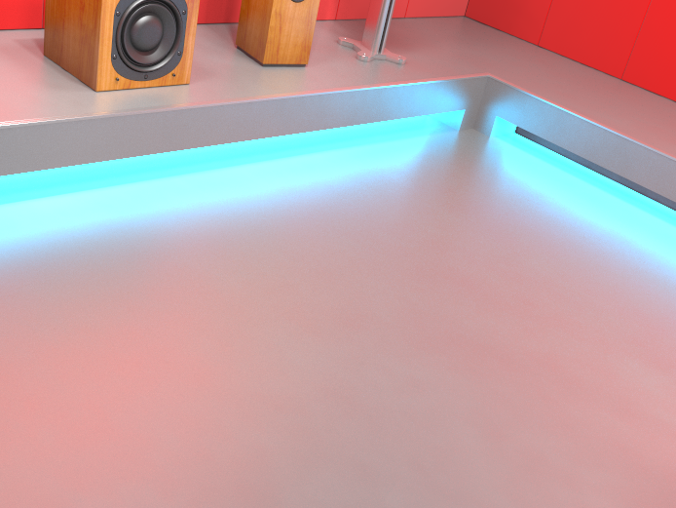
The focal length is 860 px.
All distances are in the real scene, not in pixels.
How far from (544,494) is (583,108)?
2220mm

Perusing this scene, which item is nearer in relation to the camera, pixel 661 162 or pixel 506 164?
pixel 661 162

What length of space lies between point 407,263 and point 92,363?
3.59 ft

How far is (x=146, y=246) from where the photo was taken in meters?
2.44

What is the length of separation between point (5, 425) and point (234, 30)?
2.35m

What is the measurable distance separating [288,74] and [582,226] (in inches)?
48.4

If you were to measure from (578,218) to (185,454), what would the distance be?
6.67 ft

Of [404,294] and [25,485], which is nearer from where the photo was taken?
[25,485]

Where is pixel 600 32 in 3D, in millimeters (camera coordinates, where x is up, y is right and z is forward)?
(1075, 1277, 4301)

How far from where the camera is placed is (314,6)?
10.8 ft

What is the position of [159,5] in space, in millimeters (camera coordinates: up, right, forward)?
(778, -561, 2723)

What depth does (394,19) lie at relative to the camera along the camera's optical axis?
4444 millimetres

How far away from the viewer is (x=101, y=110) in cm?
259

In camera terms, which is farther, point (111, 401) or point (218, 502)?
point (111, 401)

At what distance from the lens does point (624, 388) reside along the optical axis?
2.31 metres

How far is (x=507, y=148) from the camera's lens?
151 inches

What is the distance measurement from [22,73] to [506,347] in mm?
1711

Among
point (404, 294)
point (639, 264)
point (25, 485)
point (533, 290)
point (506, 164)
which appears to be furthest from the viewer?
point (506, 164)

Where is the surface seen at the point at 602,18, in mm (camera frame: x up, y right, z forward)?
(1139, 1279, 4279)

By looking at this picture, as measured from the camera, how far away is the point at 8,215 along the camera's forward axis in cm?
243

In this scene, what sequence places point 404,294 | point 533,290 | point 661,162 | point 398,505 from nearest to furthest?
point 398,505 < point 404,294 < point 533,290 < point 661,162

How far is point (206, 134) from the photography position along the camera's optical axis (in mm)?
2874

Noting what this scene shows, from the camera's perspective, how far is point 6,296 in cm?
209
